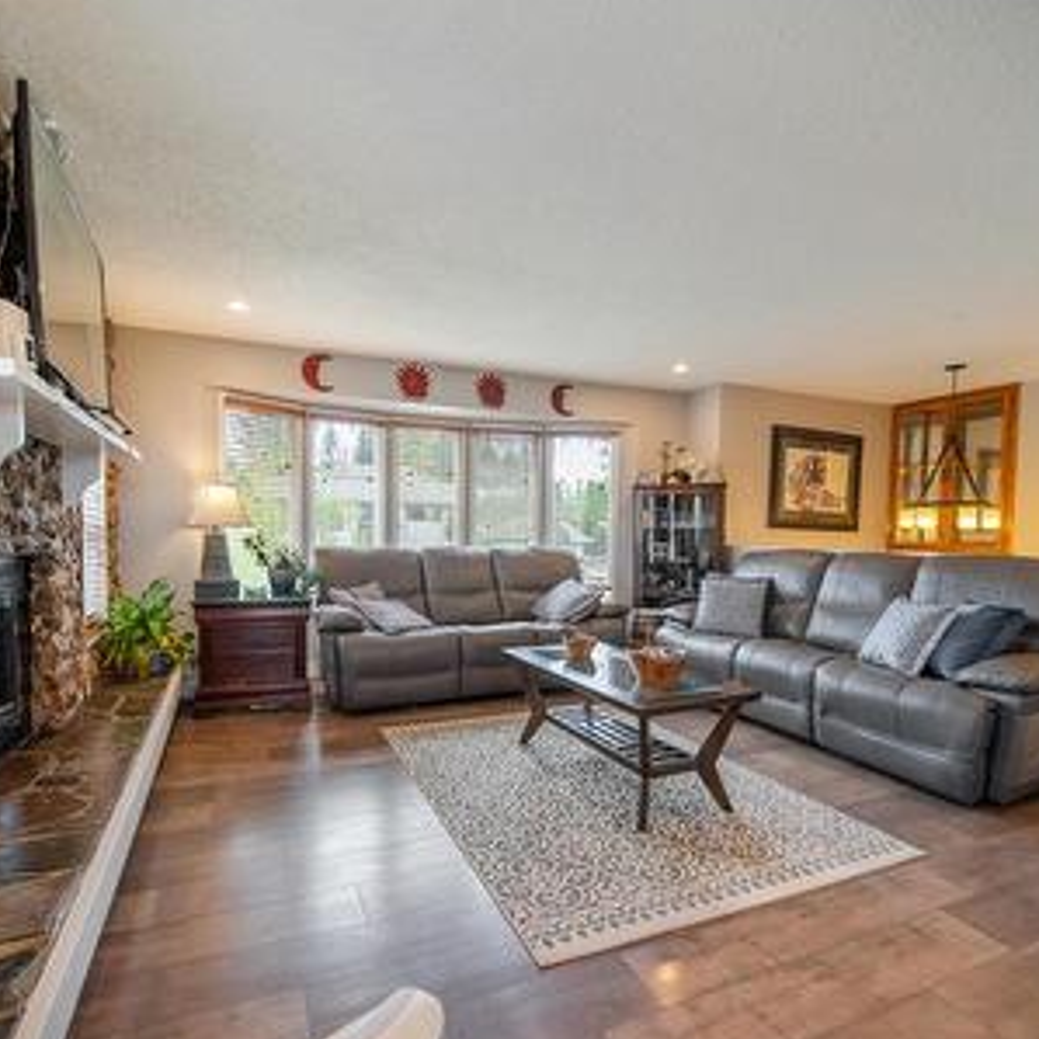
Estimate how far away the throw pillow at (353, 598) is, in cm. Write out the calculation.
Opposite edges: (329, 600), (385, 593)
Real size ~ 37.6 cm
Apparent size = sqrt((385 - 329)**2 + (600 - 593)**2) = 56 px
Focal length ~ 640 px
Distance = focal length * real size / apparent size = 640 * 37.6 / 56 = 429.7 cm
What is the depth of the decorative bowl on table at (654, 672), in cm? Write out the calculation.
Opposite edges: (632, 664), (685, 664)
Real size ~ 21.3 cm
Apparent size = 685 - 632 = 53 px
Distance = focal length * real size / apparent size = 640 * 21.3 / 53 = 257.2 cm
